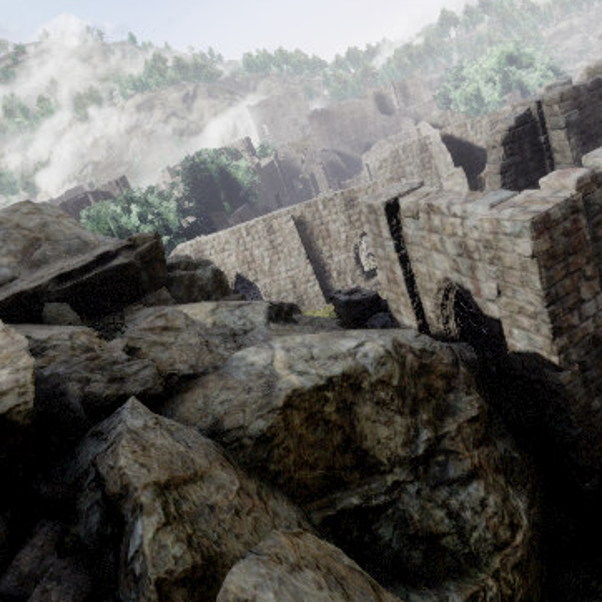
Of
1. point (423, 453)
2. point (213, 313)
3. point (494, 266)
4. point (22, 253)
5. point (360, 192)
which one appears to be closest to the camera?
point (423, 453)

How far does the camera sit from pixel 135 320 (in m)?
12.8

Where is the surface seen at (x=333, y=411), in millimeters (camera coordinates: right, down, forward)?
(444, 1484, 7350)

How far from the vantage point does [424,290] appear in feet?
44.8

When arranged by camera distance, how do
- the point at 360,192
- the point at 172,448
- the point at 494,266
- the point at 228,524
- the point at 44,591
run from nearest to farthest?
1. the point at 44,591
2. the point at 228,524
3. the point at 172,448
4. the point at 494,266
5. the point at 360,192

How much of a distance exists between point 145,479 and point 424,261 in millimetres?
9473

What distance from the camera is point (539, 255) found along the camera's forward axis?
9.06 m

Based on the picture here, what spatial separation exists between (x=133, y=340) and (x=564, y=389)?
787 cm

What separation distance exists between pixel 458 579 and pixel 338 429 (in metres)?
2.30

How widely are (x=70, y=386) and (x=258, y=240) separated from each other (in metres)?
24.8

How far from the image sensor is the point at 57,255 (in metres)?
16.2

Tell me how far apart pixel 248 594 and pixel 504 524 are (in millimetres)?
5416

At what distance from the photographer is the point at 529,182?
20965 millimetres

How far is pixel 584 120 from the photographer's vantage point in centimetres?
2140

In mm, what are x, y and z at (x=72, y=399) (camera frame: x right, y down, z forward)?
(-3352, 1430, 7919)

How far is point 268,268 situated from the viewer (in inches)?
1304

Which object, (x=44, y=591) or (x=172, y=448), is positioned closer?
(x=44, y=591)

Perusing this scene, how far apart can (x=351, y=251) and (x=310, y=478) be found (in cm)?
2558

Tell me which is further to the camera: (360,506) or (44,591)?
(360,506)

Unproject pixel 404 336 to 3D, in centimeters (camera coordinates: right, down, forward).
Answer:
(174, 58, 895)

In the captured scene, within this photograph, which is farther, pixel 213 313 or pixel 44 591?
pixel 213 313

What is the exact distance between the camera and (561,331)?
9.65m

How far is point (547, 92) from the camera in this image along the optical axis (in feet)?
65.1
